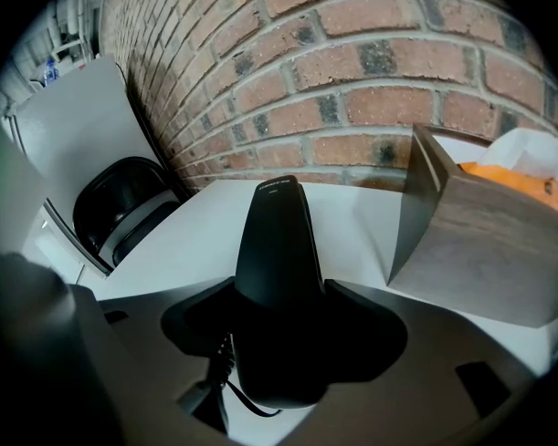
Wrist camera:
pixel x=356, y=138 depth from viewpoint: 15 centimetres
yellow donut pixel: can't see any yellow donut
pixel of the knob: not in view
